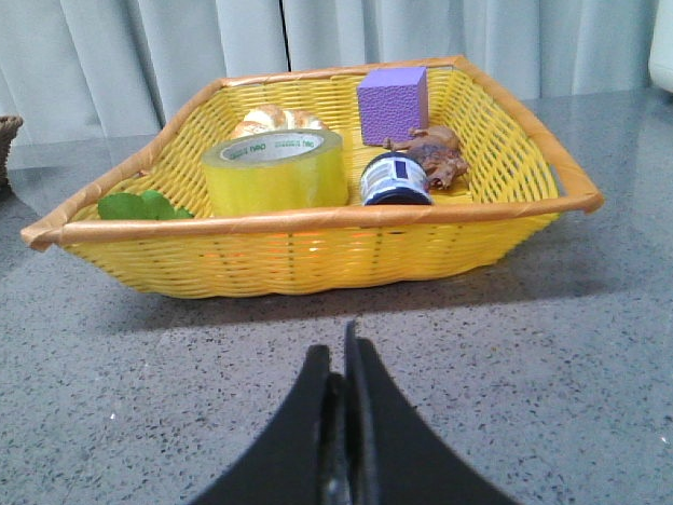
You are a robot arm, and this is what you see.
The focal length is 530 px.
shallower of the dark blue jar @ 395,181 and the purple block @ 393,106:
the dark blue jar
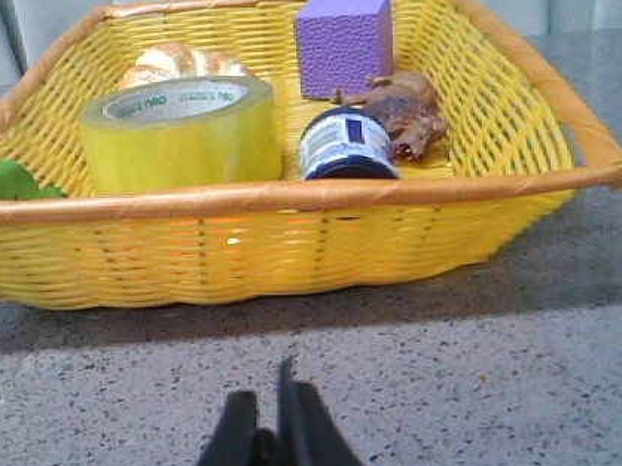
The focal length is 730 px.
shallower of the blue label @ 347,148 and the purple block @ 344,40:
the blue label
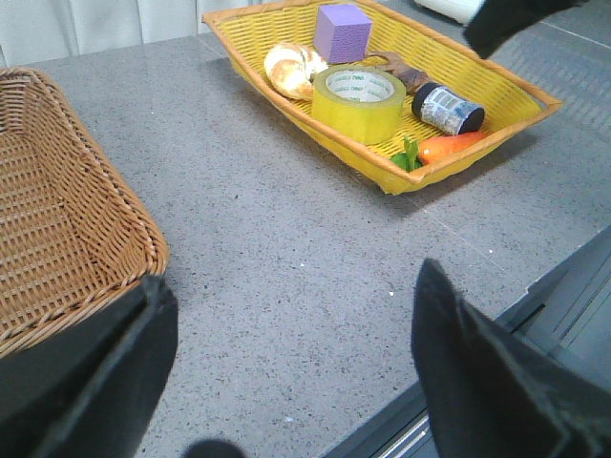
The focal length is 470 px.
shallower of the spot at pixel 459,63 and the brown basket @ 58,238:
the brown basket @ 58,238
